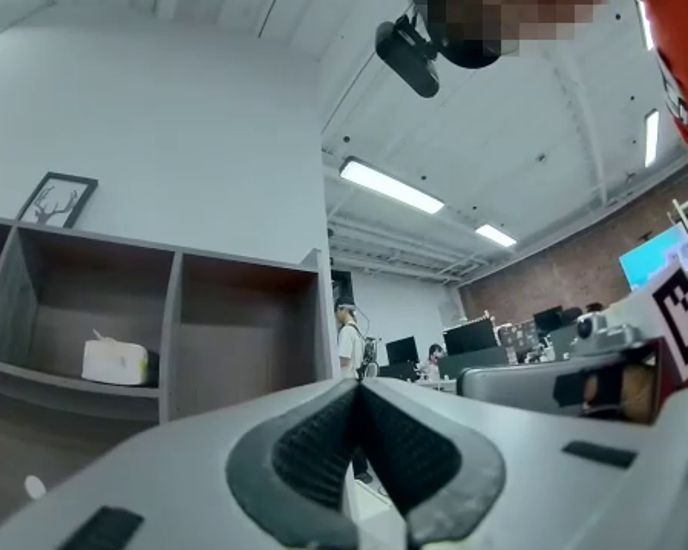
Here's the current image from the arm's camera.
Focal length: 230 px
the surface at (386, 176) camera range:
1.72 metres
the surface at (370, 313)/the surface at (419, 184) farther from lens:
the surface at (370, 313)
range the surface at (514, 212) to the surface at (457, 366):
2.46 metres
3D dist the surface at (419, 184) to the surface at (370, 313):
2.12 metres
